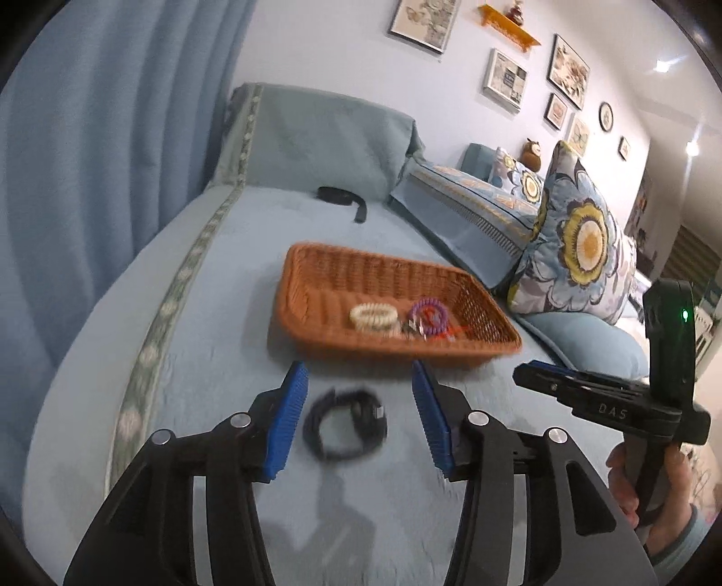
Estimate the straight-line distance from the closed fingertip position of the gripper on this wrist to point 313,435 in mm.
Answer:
105

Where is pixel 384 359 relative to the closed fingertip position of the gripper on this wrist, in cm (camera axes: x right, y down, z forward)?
(2.6, 3.0, 15.9)

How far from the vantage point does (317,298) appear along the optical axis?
0.372 meters

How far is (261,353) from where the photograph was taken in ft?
0.918

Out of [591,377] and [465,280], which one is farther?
[465,280]

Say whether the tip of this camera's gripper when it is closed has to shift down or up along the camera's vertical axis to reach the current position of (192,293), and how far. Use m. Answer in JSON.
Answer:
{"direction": "up", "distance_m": 0.041}

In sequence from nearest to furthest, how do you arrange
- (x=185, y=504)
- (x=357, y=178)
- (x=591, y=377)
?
(x=185, y=504), (x=591, y=377), (x=357, y=178)

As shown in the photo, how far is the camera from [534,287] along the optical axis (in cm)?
48.2

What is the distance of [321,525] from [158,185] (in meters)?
0.751

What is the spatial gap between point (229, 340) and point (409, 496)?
0.791 feet

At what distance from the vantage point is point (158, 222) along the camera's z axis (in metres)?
0.574

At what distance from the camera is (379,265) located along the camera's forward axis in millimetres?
409

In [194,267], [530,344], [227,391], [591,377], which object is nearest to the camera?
[591,377]

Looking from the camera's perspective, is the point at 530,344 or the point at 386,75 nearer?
the point at 530,344

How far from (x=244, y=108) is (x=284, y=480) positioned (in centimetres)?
119.0

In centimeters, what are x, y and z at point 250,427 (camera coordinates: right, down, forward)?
(-3.3, 3.9, 7.3)

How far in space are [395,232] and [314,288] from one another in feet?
1.563

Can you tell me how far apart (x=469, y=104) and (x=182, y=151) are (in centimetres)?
139.9

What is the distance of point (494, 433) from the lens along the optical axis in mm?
67

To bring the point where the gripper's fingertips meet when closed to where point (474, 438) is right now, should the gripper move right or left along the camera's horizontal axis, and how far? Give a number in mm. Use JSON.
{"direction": "right", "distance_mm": 33}

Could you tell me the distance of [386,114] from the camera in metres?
1.014

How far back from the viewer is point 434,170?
0.983 metres

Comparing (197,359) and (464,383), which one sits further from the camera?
(464,383)

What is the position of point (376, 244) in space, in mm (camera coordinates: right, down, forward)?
(38, -127, 650)

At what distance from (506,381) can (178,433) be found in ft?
1.285

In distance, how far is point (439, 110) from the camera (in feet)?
3.807

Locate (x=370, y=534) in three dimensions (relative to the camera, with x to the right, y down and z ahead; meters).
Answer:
(0.007, 0.176, 0.150)
